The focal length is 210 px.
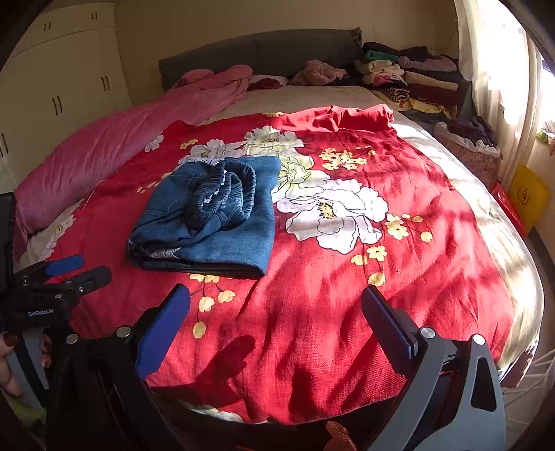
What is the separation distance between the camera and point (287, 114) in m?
0.511

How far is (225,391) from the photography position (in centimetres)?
15.0

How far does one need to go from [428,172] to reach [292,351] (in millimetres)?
369

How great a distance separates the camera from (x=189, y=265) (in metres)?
0.225

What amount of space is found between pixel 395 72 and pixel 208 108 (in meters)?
1.415

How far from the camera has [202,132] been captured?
0.586 meters

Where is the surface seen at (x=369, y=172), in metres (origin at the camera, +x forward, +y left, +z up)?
(0.323, -0.157, 0.093)

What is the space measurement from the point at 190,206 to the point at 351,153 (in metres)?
0.327

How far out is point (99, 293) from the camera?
215 millimetres

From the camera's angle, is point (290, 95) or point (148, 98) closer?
point (290, 95)

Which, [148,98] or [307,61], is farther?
[148,98]

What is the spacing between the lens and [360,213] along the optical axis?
0.848 feet

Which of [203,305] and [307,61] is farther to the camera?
[307,61]

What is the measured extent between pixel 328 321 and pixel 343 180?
8.72 inches

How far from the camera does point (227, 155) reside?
42.8 centimetres

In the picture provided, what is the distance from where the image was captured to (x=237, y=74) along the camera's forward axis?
4.424 feet

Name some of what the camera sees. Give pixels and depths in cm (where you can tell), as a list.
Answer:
- bed (513,263)
- red floral blanket (347,312): 17.3 cm
- pink quilt (103,152): 49.5 cm
- grey headboard (263,52): 147.8 cm

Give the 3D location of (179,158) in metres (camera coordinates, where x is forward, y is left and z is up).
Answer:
(0.459, 0.231, 0.167)
